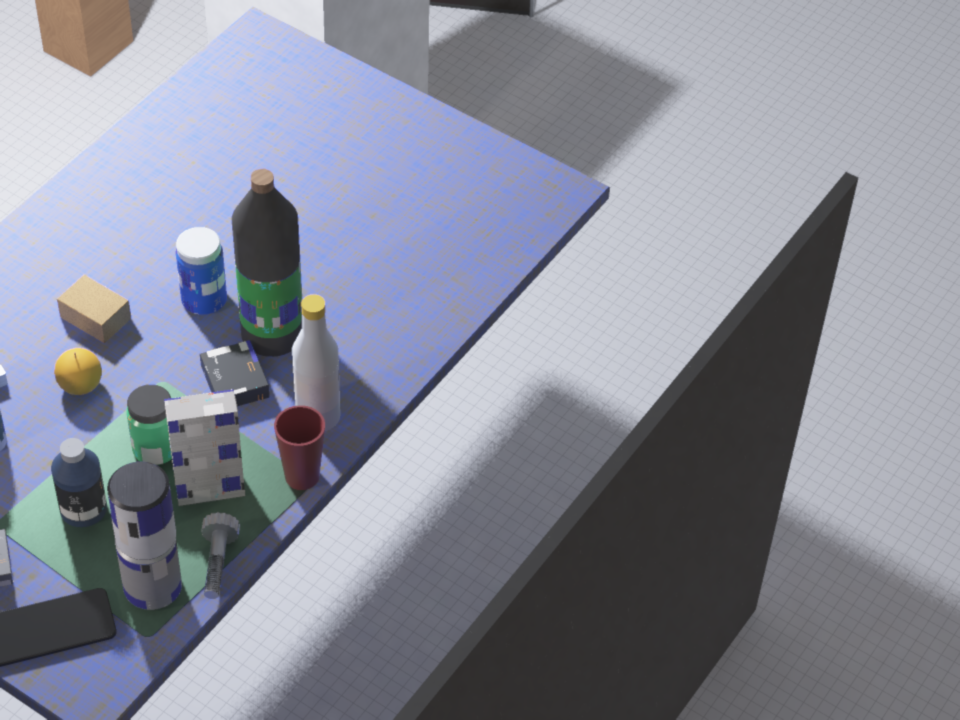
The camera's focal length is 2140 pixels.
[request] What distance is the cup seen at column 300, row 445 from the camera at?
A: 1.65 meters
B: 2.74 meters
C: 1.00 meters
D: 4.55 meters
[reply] B: 2.74 meters
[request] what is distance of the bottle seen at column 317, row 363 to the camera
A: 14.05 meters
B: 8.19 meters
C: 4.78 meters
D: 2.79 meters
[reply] D: 2.79 meters
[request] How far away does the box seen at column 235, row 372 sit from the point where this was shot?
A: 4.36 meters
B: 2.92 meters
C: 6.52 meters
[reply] B: 2.92 meters
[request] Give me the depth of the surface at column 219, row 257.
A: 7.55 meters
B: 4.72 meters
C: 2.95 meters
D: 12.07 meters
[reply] C: 2.95 meters
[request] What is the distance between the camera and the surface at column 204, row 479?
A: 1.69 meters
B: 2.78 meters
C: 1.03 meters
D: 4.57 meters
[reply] B: 2.78 meters
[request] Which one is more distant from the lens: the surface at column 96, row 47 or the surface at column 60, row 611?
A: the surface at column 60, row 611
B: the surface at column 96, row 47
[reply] B: the surface at column 96, row 47
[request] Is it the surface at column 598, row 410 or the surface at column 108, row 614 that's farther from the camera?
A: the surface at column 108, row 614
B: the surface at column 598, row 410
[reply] B: the surface at column 598, row 410
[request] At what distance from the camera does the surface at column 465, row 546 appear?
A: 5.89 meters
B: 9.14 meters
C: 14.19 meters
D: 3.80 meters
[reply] D: 3.80 meters
